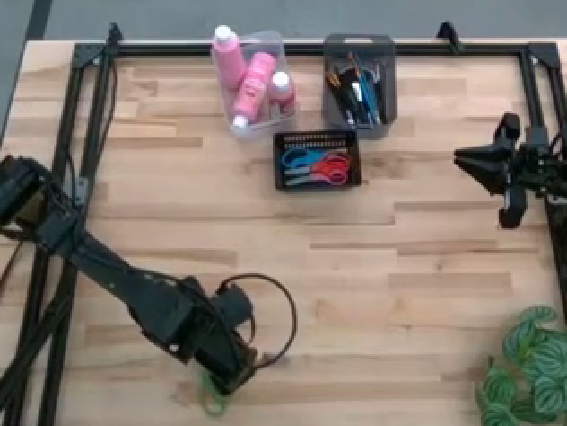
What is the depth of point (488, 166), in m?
0.860
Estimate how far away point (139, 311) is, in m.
0.696
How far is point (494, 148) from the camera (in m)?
0.879
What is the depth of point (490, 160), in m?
0.896
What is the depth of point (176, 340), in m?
0.715
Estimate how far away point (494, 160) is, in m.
0.896
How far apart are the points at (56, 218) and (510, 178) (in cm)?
63.0
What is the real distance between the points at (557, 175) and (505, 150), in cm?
8.2
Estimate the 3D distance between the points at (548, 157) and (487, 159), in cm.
10.7
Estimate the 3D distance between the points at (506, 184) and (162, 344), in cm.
53.0
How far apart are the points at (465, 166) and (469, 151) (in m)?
0.025
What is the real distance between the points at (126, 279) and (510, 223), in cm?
53.5
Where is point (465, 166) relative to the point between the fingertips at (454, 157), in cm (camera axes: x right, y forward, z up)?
1.3, -1.2, -1.3
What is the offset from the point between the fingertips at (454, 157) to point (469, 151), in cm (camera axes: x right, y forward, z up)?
2.2, -0.2, 0.8
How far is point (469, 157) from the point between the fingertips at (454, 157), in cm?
2.5
